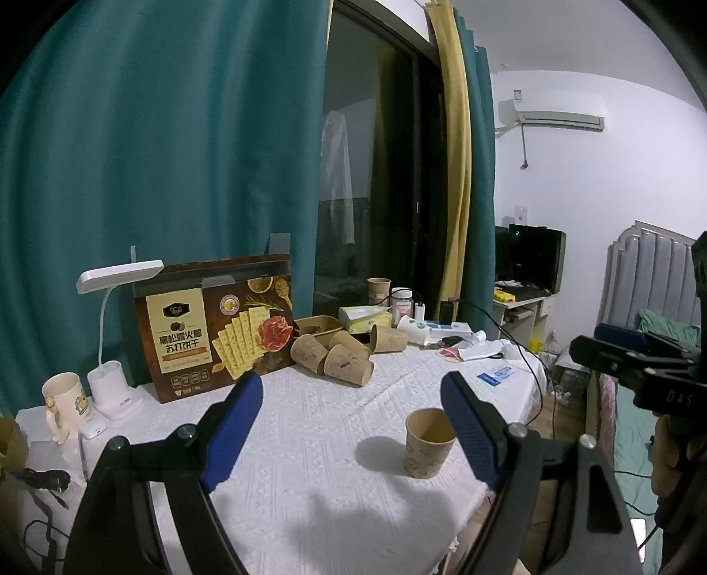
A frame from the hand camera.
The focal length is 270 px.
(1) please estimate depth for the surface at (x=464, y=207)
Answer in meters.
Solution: 1.097 m
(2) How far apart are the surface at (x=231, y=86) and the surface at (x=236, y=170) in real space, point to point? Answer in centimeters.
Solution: 22.7 cm
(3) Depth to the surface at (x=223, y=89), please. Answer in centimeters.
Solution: 43.2 cm
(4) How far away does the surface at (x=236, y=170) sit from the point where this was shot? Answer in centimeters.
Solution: 54.0 cm
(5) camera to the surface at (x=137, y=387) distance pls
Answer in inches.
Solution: 17.1 in
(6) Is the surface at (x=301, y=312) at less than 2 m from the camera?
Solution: yes
